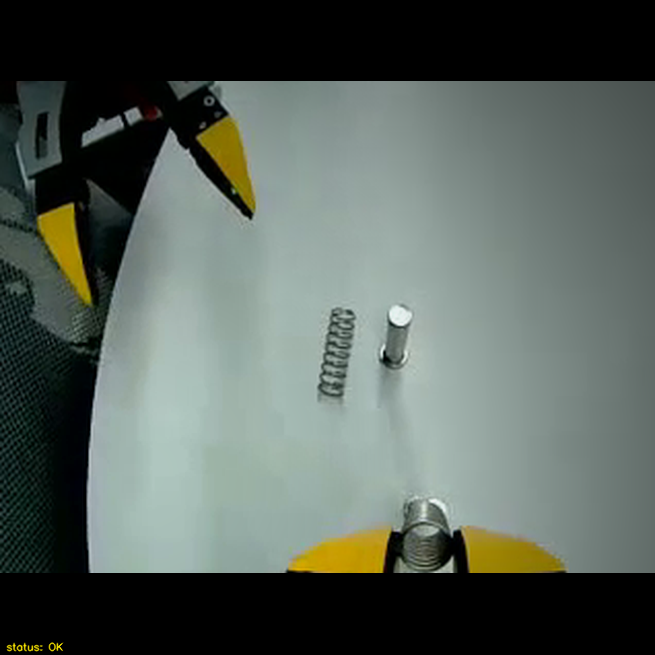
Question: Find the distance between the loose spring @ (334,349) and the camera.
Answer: The range from the camera to the loose spring @ (334,349) is 260 mm.

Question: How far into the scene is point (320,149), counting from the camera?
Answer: Point (320,149) sits 336 mm from the camera.

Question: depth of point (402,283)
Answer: The range from the camera to point (402,283) is 279 mm.

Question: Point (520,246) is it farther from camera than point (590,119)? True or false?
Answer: false

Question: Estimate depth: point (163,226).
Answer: The z-distance from the camera to point (163,226) is 317 mm.

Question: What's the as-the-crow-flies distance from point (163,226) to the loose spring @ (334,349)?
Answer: The loose spring @ (334,349) lies at a distance from point (163,226) of about 172 mm.

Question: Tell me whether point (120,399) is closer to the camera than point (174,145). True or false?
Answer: true

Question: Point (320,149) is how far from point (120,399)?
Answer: Point (120,399) and point (320,149) are 240 mm apart.

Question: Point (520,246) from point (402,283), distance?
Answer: The Euclidean distance from point (520,246) to point (402,283) measures 92 mm.

